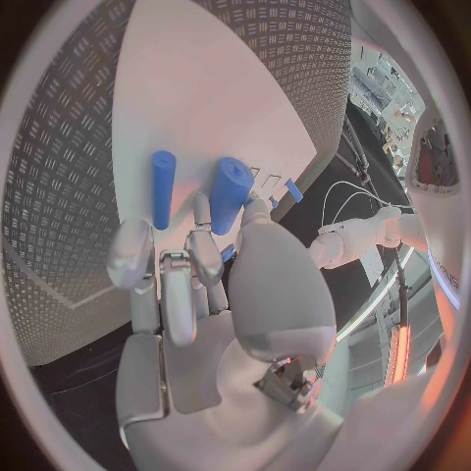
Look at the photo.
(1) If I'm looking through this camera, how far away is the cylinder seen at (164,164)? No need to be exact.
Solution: It's roughly 6 cm from the lens.
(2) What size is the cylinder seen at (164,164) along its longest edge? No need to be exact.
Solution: Best guess, 5 cm.
